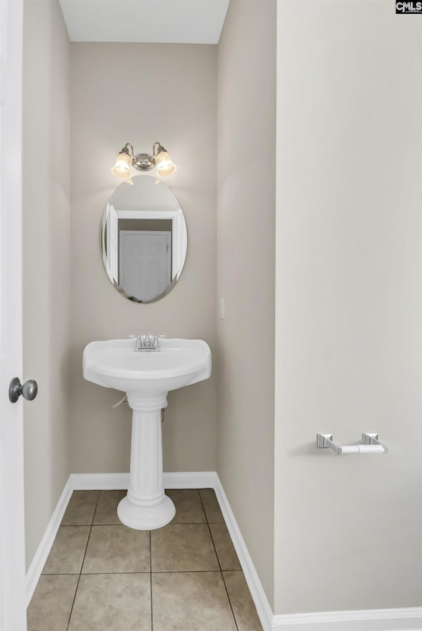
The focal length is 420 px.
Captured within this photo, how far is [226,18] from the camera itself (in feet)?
7.35

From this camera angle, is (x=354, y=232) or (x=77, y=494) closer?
(x=354, y=232)

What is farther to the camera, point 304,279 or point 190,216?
point 190,216

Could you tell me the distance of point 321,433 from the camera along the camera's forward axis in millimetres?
1381

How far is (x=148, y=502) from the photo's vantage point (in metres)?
2.19

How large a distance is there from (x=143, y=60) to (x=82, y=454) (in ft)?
7.79

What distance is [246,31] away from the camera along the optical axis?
5.75 feet

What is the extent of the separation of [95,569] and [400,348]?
154cm

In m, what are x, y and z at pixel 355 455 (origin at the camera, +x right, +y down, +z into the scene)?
(0.48, 0.47, 1.39)

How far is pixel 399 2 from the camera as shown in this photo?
133cm

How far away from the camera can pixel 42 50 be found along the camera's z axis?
1.86m

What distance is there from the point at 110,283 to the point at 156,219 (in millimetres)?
469

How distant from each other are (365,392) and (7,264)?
1134mm

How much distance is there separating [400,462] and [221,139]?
1865mm

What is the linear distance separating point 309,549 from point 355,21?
1.71 m

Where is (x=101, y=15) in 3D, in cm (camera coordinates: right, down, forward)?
(-58, -160, 223)

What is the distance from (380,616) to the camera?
1.42 metres

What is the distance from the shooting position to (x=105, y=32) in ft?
7.77

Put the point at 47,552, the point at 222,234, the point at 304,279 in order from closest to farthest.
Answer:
the point at 304,279 → the point at 47,552 → the point at 222,234

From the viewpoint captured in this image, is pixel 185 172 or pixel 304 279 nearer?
pixel 304 279

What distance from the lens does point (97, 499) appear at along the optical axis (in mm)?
2398

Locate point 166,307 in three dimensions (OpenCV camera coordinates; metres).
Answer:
(-0.27, -0.05, 2.53)

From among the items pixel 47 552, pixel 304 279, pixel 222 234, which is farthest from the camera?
pixel 222 234
